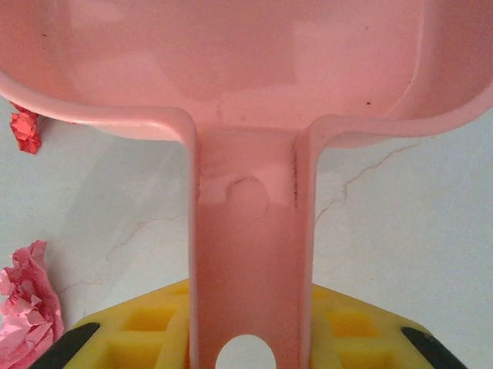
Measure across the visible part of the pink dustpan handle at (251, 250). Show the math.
True size ≈ 4.4 cm
Edges: (249, 334), (255, 130)
Size in pixels = √((255 − 249)² + (334 − 130)²) = 204 px
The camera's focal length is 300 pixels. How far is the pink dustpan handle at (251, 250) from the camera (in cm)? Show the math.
Distance from the camera = focal length × true size / size in pixels = 300 × 4.4 / 204 = 6.5 cm
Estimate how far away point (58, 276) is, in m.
0.187
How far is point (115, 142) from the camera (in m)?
0.209
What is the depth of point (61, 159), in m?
0.205
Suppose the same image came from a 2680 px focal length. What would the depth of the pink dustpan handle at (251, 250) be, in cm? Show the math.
Distance from the camera = focal length × true size / size in pixels = 2680 × 4.4 / 204 = 57.8 cm
